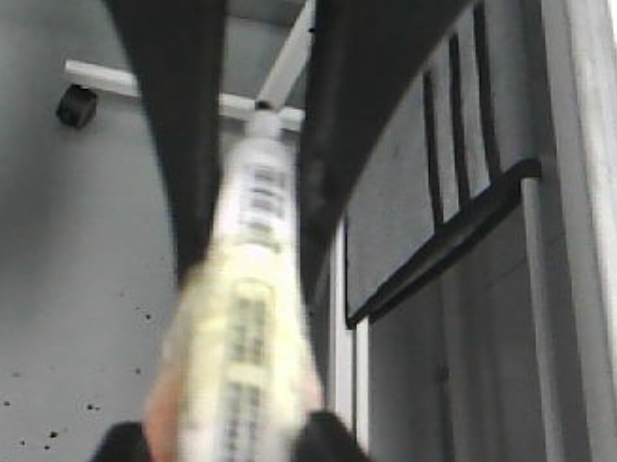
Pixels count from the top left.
Operator: Estimate the camera's range to pixel [240, 334].
Options: 0.12 m | 0.18 m
Robot: 0.12 m
Operator: Going by depth from the camera, is pixel [614, 304] the nearer one relative to pixel [268, 217]?
Options: Yes | No
Robot: No
Operator: What distance is pixel [106, 146] from the camera at?
Options: 7.79 m | 1.25 m | 2.30 m | 4.23 m
Robot: 1.25 m
Operator: Determine the distance from pixel [268, 217] to pixel [106, 146].
Options: 0.33 m | 0.76 m | 1.14 m | 0.50 m
Robot: 1.14 m
Operator: Report the depth value at pixel [383, 389].
Options: 1.22 m | 1.85 m
Robot: 1.22 m
